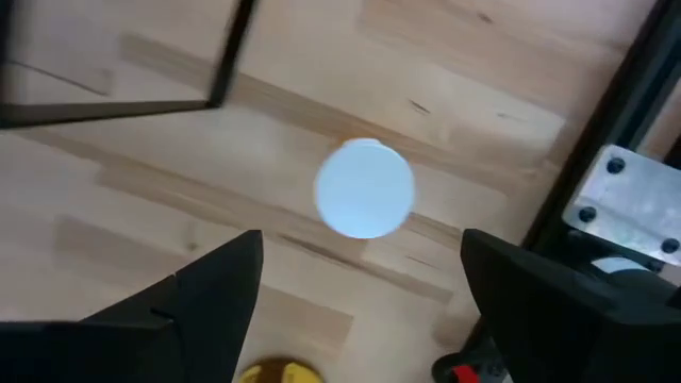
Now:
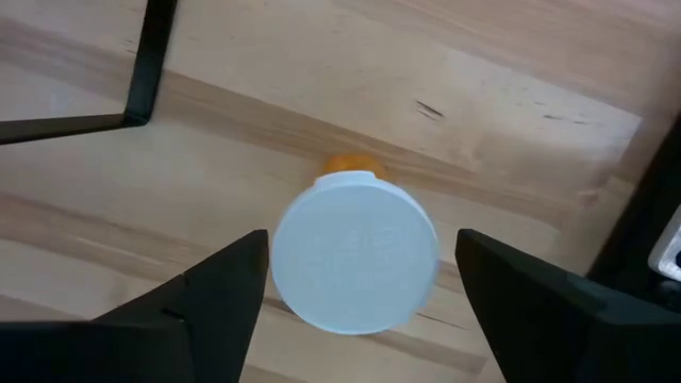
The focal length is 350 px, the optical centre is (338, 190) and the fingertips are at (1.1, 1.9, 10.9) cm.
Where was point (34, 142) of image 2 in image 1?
[140, 117]
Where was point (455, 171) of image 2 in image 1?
[436, 152]
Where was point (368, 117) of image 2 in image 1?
[376, 111]
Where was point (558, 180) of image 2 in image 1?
[507, 161]
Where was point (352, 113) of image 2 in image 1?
[366, 107]
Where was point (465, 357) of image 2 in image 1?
[437, 291]
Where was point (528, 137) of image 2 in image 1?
[487, 129]
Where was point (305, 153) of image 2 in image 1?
[333, 134]
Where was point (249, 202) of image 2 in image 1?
[292, 168]
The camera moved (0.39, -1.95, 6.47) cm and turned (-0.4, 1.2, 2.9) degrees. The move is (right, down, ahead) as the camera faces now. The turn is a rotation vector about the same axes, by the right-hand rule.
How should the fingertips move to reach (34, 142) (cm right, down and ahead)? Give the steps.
Same point in image 1: (140, 117)
Lens distortion: small
Without the rotation = (140, 117) rotated by (0.4, -1.2, -2.9) degrees = (126, 124)
Shift in x = 126 - 34 = 92 px
Pixels from centre = 126 - 338 = -212 px
Depth = (focal length * move right - pixels from centre * move ahead) / shift = (350 * 0.39 - (-212) * 6.47) / 92 = (136.5 - (-1371.64)) / 92 = 1508.14 / 92 = 16.4 cm
Right of the camera ~ -14.5 cm
Down from the camera ~ -2.3 cm
From the fingertips = (right, down, depth) - fingertips = (-14.5, -2.3, 16.4) - (1.1, 1.9, 10.9) = (-15.6, -4.2, 5.5) cm
Between the fingers? no
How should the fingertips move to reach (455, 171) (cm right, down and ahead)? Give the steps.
Same point in image 1: (436, 152)
Lens distortion: small
Without the rotation = (436, 152) rotated by (0.4, -1.2, -2.9) degrees = (426, 145)
Shift in x = 426 - 455 = -29 px
Pixels from centre = 426 - 338 = 88 px
Depth = (focal length * move right - pixels from centre * move ahead) / shift = (350 * 0.39 - 88 * 6.47) / (-29) = (136.5 - 569.36) / (-29) = -432.86 / (-29) = 14.9 cm
Right of the camera = (x - centre x) * depth / focal length = (455 - 338) * 14.9 / 350 = 5.0 cm
Down from the camera = (y - centre y) * depth / focal length = (171 - 190) * 14.9 / 350 = -0.8 cm
From the fingertips = (right, down, depth) - fingertips = (5.0, -0.8, 14.9) - (1.1, 1.9, 10.9) = (3.9, -2.7, 4.0) cm
Between the fingers? no
